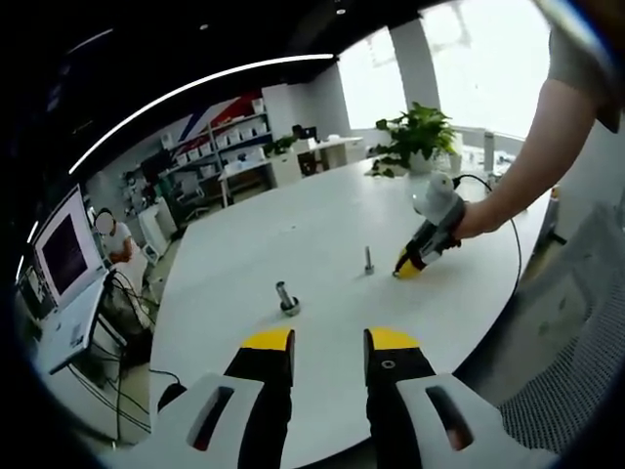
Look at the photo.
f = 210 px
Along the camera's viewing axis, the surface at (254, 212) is 89.8 centimeters out.
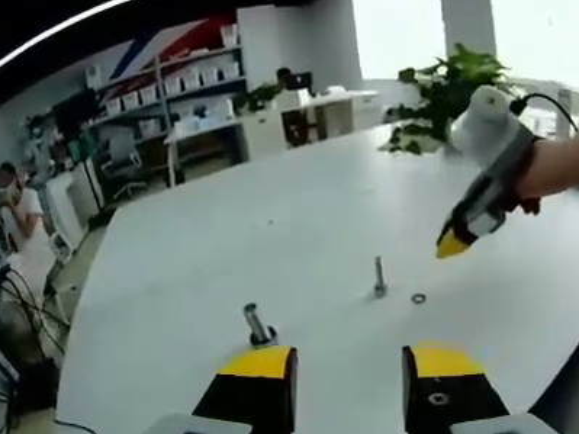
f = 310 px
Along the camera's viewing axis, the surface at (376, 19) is 340.1 centimeters out.
